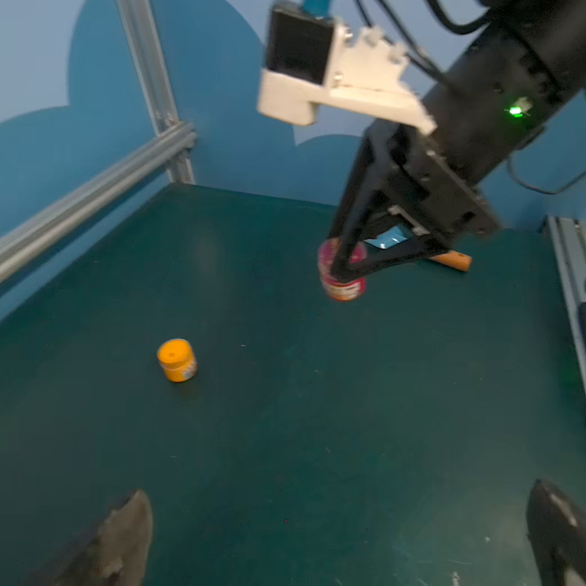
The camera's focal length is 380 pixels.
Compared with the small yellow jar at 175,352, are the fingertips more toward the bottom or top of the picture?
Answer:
bottom
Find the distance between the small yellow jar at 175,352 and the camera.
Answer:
roughly 402 mm
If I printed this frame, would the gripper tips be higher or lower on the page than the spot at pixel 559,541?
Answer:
higher
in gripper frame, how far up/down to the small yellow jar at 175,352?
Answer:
160 mm down
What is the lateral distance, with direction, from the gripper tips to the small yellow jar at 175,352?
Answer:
170 mm left
